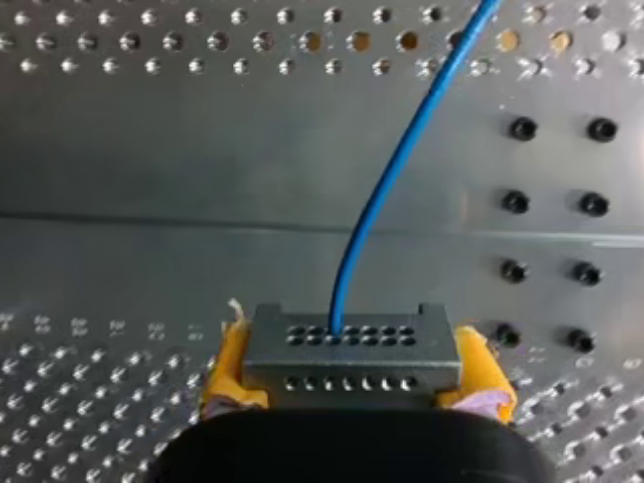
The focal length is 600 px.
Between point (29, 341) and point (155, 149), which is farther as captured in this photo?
point (29, 341)

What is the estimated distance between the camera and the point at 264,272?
0.281 m

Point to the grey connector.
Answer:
[349, 351]

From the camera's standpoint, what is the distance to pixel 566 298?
258 mm

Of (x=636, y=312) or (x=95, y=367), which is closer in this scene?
(x=636, y=312)

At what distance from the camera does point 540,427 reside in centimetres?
27.3

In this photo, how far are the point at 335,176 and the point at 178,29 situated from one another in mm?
91

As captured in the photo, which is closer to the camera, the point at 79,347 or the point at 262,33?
the point at 262,33

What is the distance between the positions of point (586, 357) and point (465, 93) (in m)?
0.126

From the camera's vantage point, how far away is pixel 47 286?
0.997 ft

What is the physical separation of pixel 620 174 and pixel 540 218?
3.5 centimetres

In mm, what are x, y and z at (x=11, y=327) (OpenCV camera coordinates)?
(-157, 43, 313)

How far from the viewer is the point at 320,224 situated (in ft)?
0.891

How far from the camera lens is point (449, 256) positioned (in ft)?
0.865

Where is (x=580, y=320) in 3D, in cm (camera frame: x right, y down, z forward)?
(11.2, 3.4, 25.9)

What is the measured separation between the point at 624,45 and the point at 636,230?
0.242 ft

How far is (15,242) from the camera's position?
302 millimetres

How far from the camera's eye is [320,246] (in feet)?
0.898
